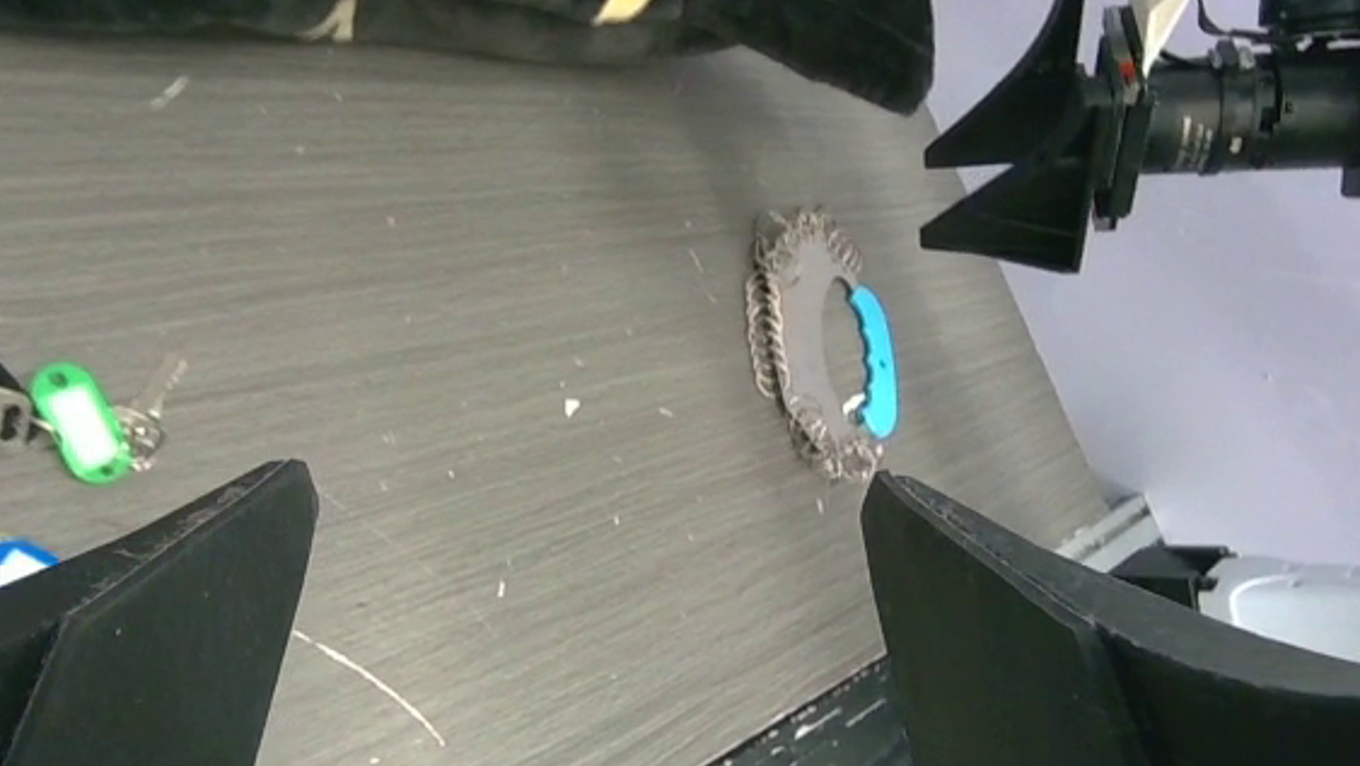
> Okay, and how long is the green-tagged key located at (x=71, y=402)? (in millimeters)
It measures roughly 49 mm.
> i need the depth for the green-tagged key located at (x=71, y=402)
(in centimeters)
Looks like 35.4 cm.
